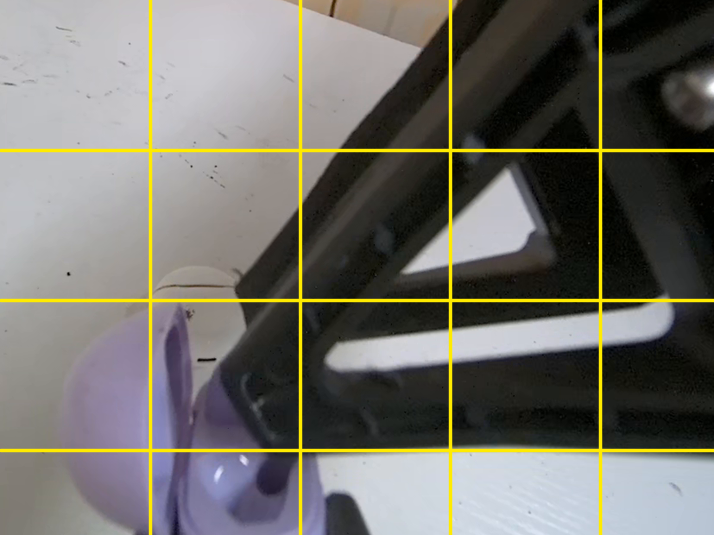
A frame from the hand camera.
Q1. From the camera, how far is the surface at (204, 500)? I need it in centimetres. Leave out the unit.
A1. 8.0

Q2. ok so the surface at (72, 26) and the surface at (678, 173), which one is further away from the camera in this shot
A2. surface at (72, 26)

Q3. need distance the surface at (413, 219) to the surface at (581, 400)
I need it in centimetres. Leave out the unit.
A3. 3.0

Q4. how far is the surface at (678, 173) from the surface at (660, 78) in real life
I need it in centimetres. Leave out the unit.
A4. 1.1

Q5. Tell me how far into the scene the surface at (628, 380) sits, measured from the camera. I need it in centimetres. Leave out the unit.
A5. 8.1

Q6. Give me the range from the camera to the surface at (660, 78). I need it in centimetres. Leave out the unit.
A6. 6.6

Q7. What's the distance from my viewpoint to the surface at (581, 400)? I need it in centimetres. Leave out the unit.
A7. 8.1

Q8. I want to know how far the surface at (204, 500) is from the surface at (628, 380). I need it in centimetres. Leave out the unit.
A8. 5.6

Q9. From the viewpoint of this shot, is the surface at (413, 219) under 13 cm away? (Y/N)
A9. Y.

